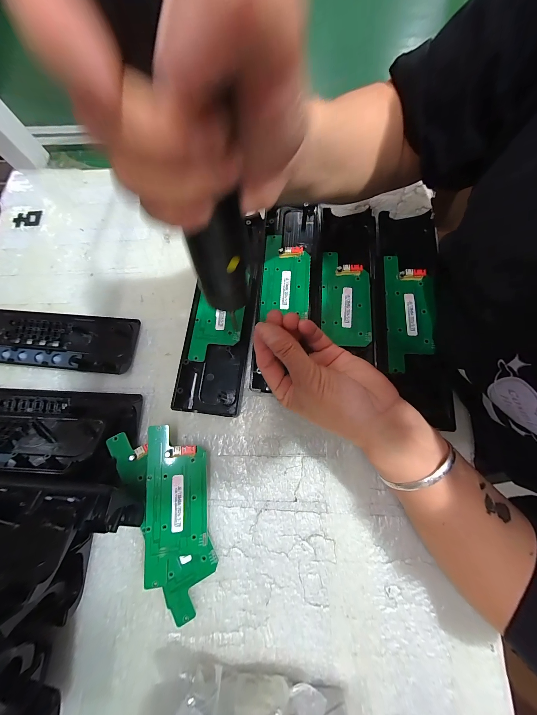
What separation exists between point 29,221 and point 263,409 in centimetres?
42.2

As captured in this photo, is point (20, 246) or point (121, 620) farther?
point (20, 246)

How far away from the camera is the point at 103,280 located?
31.9 cm

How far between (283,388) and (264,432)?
76 millimetres

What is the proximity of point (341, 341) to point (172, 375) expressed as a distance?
0.191m

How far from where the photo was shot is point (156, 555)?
0.224 metres

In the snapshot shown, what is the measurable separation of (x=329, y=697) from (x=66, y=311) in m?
0.459

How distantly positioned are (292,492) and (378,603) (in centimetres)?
11.5

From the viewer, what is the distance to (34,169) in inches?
14.65

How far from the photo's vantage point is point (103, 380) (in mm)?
289

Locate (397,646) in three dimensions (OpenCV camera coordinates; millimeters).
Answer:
(109, 245, 211)

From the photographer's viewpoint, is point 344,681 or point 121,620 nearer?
point 344,681

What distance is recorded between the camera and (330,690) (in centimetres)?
20.4

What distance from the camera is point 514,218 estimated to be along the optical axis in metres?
0.254

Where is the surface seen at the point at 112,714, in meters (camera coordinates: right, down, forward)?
(-0.134, 0.306, 0.214)

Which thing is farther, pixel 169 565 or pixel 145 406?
pixel 145 406

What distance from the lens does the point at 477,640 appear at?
0.686 ft

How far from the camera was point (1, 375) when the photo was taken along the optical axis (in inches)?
11.63

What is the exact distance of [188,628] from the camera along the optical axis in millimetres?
227

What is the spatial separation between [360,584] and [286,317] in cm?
24.9

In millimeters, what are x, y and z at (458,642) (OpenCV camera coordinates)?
(159, 238, 208)
